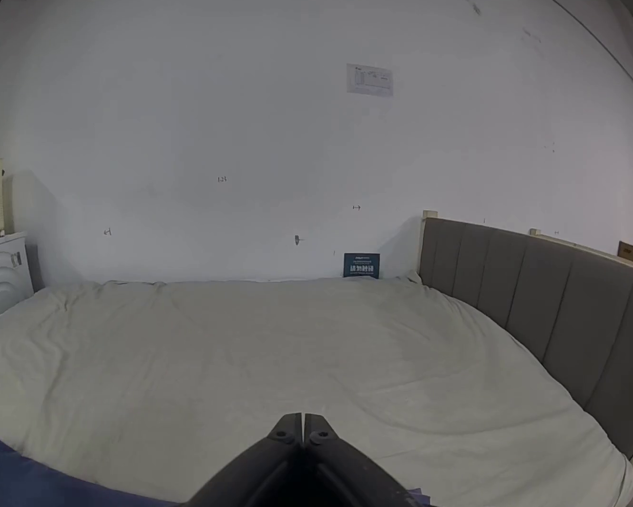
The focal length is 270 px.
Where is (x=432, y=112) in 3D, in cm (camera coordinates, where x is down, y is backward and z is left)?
(-74.2, -120.8, -58.5)

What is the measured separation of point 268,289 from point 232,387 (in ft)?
1.984

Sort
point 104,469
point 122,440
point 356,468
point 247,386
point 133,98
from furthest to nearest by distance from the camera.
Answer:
point 133,98, point 247,386, point 122,440, point 104,469, point 356,468

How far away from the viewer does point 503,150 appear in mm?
1272

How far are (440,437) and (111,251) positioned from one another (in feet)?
5.025

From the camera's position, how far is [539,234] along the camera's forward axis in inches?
52.33

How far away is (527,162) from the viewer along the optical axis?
4.248ft

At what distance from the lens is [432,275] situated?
108.3cm

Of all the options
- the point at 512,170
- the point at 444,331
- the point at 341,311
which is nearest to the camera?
the point at 444,331

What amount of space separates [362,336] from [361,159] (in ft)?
2.840

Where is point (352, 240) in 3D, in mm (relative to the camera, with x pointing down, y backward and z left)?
(-63, -1278, -168)

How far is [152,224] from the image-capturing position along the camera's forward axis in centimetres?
115.5

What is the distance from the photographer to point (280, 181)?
3.931 feet

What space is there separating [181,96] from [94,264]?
0.969m

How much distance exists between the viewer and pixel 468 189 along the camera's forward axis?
1.293 m

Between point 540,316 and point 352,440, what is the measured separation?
0.526 meters

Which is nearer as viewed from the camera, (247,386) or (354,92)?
(247,386)

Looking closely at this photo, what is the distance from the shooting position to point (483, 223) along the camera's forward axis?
4.378 feet

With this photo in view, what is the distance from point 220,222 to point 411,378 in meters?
1.031

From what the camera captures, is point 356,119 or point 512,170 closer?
point 356,119

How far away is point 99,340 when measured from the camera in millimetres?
561

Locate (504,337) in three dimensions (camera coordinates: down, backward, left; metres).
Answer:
(0.197, -0.569, -0.490)

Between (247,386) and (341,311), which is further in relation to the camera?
(341,311)
